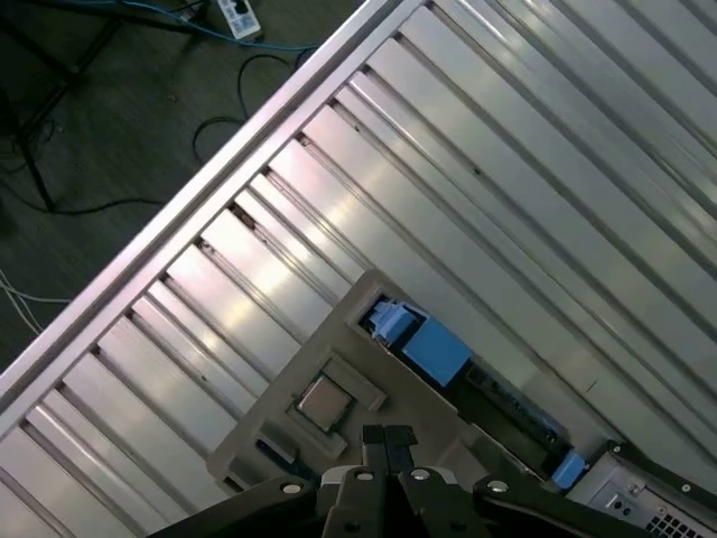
**Question:** Tell me the distance from the viewpoint to the spot at (480, 492). Use cm. Round it.
**Answer:** about 11cm

**Question:** Need depth of the spot at (379, 441) from the camera. Use cm. Round it.
**Answer:** about 15cm

**Question:** As seen in the photo, which lies farther from the camera: the spot at (136, 72) or the spot at (331, 240)?
**Answer:** the spot at (136, 72)

**Question:** Need the camera-distance difference: the spot at (43, 50) minus the spot at (616, 374). Use cm. Round it.
**Answer:** about 70cm

**Question:** What distance separates the spot at (331, 240) from the spot at (616, 374)? Use cm. Round it.
**Answer:** about 27cm

**Question:** How far from the camera would you say the spot at (57, 306) is? Use cm. Round it.
**Answer:** about 118cm

